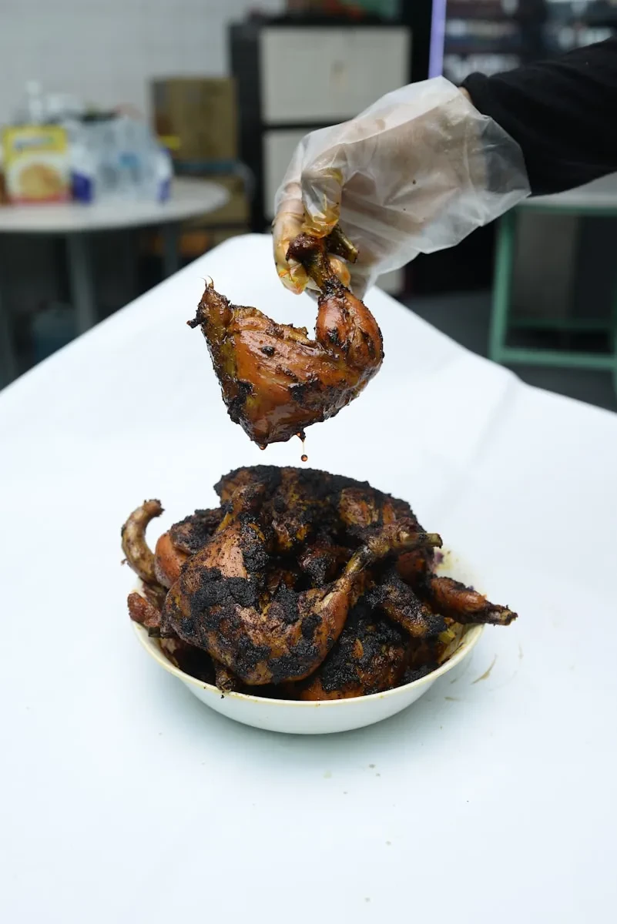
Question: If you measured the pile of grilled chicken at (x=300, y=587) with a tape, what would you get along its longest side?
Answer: 27.8 centimetres.

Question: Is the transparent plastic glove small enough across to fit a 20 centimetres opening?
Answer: Yes.

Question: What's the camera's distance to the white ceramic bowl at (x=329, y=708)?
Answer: 81.5 centimetres.

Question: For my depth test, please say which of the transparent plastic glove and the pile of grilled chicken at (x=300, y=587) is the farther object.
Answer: The transparent plastic glove.

